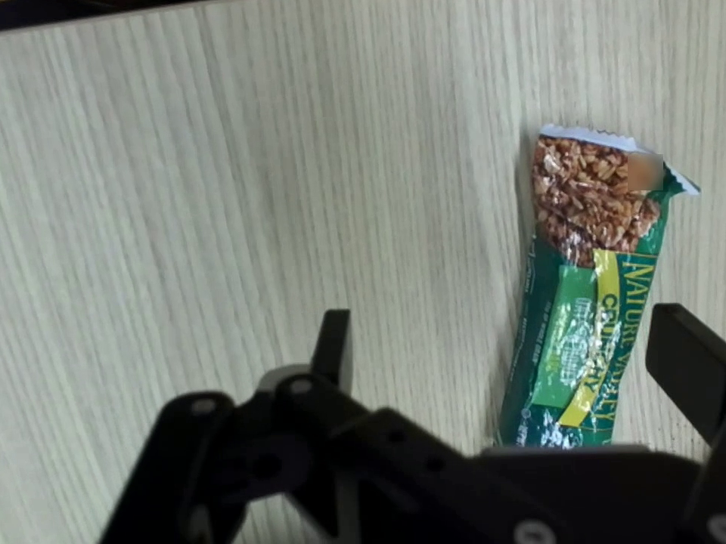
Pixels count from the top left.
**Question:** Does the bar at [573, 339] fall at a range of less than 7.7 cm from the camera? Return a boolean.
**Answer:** false

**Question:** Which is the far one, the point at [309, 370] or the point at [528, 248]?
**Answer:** The point at [528, 248] is deeper.

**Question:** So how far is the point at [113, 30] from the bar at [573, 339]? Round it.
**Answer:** Somewhere around 19 cm.

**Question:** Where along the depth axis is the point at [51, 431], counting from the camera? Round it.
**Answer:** Looks like 23 cm.

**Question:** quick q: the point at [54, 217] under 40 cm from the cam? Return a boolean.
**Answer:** true

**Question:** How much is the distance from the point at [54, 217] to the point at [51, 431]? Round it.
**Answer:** 9 cm or so.

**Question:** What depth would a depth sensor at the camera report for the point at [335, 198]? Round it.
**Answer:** Roughly 21 cm from the viewpoint.

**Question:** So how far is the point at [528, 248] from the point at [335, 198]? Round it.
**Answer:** They're about 8 cm apart.

